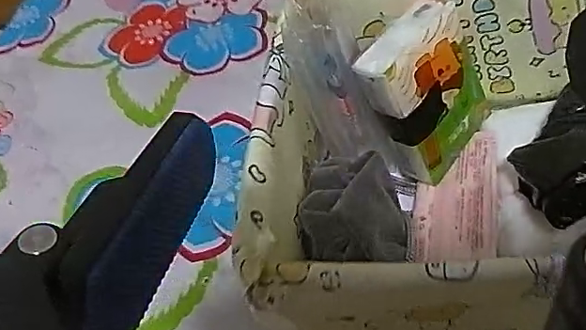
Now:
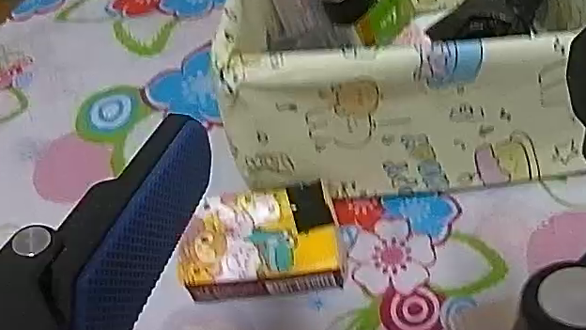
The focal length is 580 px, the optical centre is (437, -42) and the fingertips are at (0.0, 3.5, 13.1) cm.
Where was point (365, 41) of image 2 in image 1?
[430, 163]
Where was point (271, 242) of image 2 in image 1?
out of view
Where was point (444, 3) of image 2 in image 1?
[522, 94]
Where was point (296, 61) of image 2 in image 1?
[354, 278]
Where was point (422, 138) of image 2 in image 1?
out of view
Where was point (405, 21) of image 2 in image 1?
[477, 124]
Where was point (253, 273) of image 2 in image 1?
out of view
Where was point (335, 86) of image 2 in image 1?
[409, 308]
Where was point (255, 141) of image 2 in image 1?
out of view
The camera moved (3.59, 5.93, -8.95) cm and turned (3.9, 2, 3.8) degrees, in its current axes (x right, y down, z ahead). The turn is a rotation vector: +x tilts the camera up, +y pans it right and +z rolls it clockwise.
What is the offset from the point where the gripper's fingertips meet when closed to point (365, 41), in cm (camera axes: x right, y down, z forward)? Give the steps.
Same point in image 1: (430, 163)
Lens distortion: small
Corrected for the turn = (430, 163) rotated by (-3.9, -2, -3.8) degrees = (425, 209)
Disparity in y = 209 - 41 = 168 px
Pixels from centre = 209 - (-42) = 251 px
Depth = (focal length · move down - pixels from centre · move ahead) / disparity = (580 · 5.93 - 251 · (-8.95)) / 168 = (3439.4 - (-2246.45)) / 168 = 5685.85 / 168 = 33.8 cm
Right of the camera = (x - centre x) · depth / focal length = (365 - 437) · 33.8 / 580 = -4.2 cm
Down from the camera = (y - centre y) · depth / focal length = (41 - (-42)) · 33.8 / 580 = 4.8 cm
From the fingertips = (right, down, depth) - fingertips = (-4.2, 4.8, 33.8) - (0.0, 3.5, 13.1) = (-4.2, 1.3, 20.7) cm
Between the fingers? no
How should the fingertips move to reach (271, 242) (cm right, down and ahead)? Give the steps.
Same point in image 1: out of view, so can't triangulate
Depth by eye ≈ 22.3 cm
Right of the camera ≈ -7.2 cm
Down from the camera ≈ 12.4 cm
From the fingertips = (right, down, depth) - fingertips = (-7.2, 12.4, 22.3) - (0.0, 3.5, 13.1) = (-7.2, 8.9, 9.2) cm
Between the fingers? no
